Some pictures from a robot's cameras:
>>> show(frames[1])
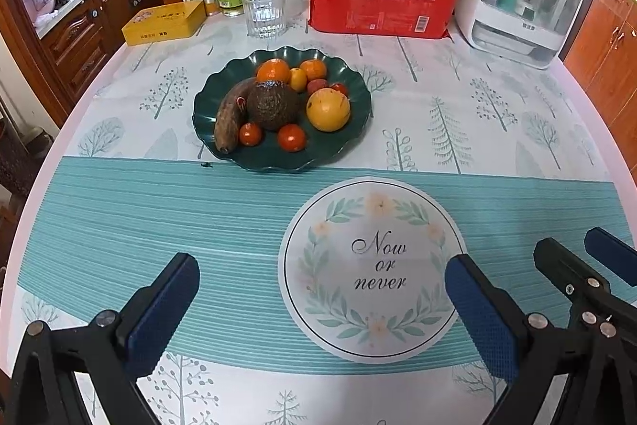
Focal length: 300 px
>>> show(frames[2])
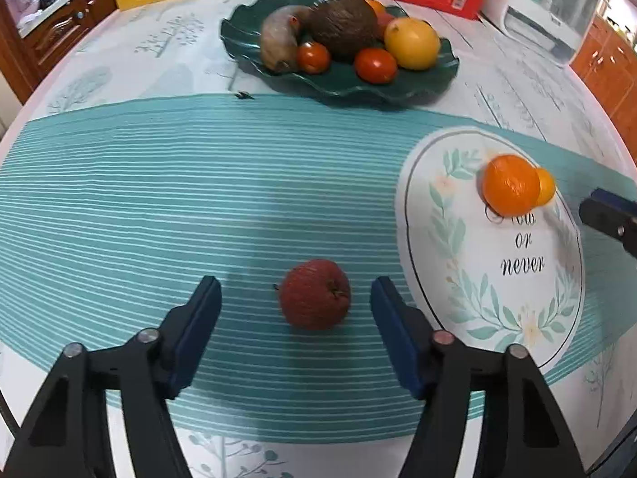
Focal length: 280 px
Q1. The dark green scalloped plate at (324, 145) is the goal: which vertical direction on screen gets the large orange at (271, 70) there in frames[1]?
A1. Down

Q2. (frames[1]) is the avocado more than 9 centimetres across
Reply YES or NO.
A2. NO

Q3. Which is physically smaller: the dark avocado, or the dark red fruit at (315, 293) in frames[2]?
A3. The dark red fruit

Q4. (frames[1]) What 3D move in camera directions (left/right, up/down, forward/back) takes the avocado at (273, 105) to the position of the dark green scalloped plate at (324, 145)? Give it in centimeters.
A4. Right: 5.9 centimetres, down: 4.6 centimetres and forward: 2.6 centimetres

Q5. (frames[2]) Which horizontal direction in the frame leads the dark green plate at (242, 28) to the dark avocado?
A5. Right

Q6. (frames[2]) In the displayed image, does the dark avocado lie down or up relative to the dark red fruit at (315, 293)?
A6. Up

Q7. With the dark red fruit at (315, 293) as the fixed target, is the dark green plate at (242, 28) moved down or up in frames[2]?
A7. Down

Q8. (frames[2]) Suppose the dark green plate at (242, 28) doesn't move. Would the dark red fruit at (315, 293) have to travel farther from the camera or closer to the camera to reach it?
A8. Farther

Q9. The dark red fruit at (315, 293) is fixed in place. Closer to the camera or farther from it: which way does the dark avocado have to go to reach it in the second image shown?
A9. Closer

